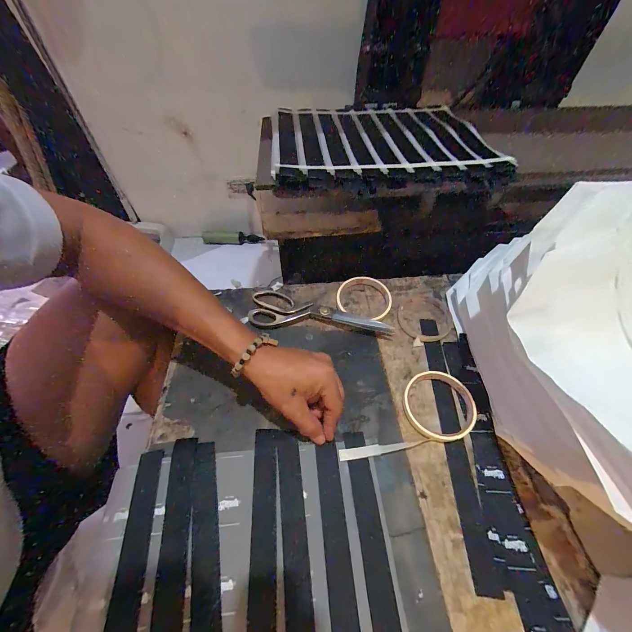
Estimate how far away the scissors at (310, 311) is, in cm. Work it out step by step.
Edges: (248, 319), (394, 328)
True size across the line of sight ≈ 23.4 cm
Apparent size = √((394 − 248)² + (328 − 319)²) = 146 px
Focal length ≈ 270 px
Depth = focal length × true size / apparent size = 270 × 23.4 / 146 = 43.3 cm
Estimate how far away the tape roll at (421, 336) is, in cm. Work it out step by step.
Edges: (396, 318), (451, 318)
True size across the line of sight ≈ 8.6 cm
Apparent size = 451 − 396 = 55 px
Depth = focal length × true size / apparent size = 270 × 8.6 / 55 = 42.2 cm
